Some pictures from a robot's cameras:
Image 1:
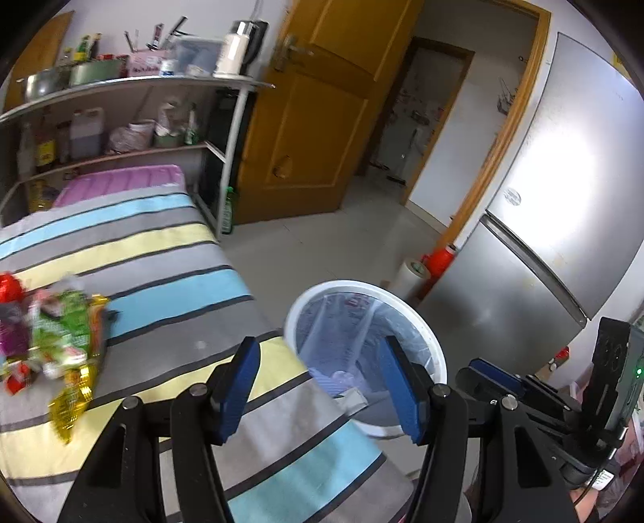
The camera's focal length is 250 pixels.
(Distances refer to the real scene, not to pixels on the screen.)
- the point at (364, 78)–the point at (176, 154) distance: 1.055 m.
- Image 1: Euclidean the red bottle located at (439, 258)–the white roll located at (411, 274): 0.253 m.
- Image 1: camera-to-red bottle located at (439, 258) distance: 1.068 m.
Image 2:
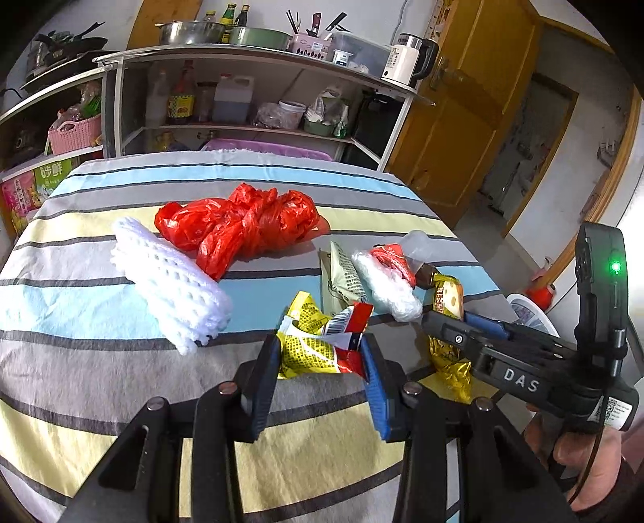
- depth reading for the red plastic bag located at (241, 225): 0.156 m.
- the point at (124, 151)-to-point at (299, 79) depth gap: 0.328 m.
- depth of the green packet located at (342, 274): 0.184 m.
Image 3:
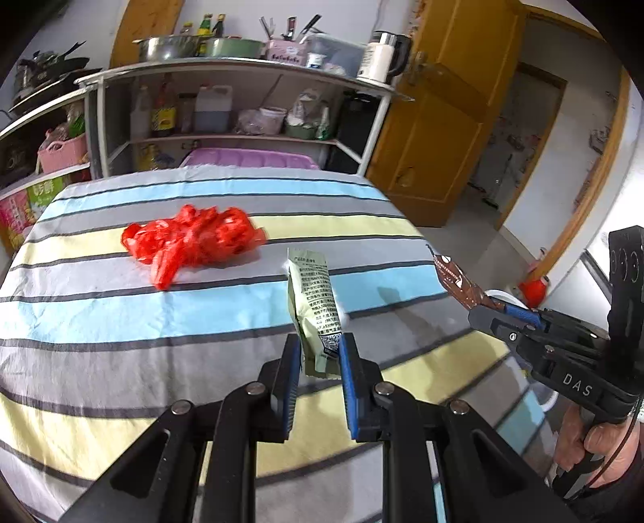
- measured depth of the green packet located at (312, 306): 0.134 m.
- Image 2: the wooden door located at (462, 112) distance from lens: 0.876 m.
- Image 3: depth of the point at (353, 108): 1.016 m.
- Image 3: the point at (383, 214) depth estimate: 0.357 m.
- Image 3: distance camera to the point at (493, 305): 0.155 m.
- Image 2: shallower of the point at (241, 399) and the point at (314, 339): The point at (241, 399).
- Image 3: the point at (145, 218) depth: 0.230 m.
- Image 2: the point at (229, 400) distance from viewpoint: 0.067 m.
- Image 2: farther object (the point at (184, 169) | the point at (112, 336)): The point at (184, 169).
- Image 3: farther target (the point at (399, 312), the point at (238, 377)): The point at (399, 312).
